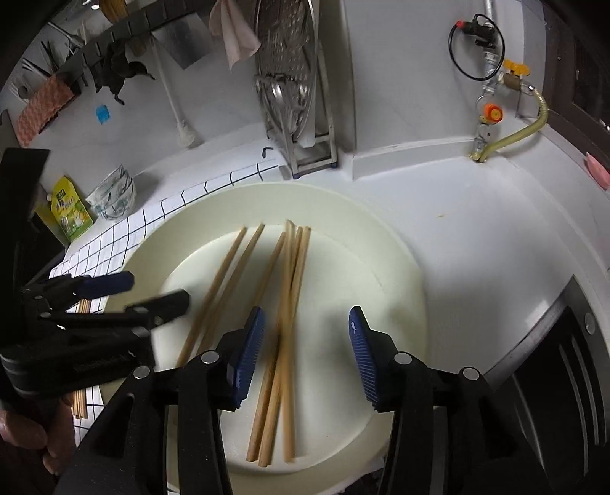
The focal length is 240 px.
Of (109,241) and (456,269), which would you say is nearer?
(456,269)

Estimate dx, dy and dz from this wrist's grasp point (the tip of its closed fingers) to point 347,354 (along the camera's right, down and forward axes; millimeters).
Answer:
(32, 40, 48)

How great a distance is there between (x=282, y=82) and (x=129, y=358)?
35.0 centimetres

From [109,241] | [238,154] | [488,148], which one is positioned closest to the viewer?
[488,148]

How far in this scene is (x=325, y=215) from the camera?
9.28 inches

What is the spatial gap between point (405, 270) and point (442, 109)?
343 millimetres

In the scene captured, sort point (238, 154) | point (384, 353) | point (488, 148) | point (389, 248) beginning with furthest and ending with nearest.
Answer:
point (238, 154) > point (488, 148) > point (389, 248) > point (384, 353)

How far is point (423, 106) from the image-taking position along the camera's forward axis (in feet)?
0.947

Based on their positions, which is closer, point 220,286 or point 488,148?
point 220,286

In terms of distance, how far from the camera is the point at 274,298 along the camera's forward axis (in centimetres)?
21.8

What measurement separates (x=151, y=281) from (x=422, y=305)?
273 mm

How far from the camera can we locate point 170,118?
15.28 inches

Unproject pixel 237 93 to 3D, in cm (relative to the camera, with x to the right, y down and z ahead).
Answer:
(-15.2, -36.7, 40.7)

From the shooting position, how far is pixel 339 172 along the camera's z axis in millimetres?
370

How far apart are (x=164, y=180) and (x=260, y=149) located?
25.1 cm

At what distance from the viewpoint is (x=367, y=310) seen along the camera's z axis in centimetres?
19.8

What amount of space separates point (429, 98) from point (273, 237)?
33.8 cm

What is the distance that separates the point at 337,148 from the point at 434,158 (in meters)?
0.188

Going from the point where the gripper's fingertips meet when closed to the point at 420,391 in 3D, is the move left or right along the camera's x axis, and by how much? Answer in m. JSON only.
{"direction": "right", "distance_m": 0.035}

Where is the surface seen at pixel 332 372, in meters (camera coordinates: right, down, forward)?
(0.021, 0.089, 0.170)

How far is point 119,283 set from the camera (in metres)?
0.156

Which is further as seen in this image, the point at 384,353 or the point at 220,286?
the point at 220,286

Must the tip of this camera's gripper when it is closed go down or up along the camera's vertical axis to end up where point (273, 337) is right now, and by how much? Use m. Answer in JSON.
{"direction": "down", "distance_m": 0.031}

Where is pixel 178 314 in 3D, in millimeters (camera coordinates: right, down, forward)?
(-84, 37, 137)

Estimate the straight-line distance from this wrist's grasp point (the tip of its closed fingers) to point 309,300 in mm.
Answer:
82

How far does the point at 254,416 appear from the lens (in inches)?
6.06

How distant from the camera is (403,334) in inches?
6.47
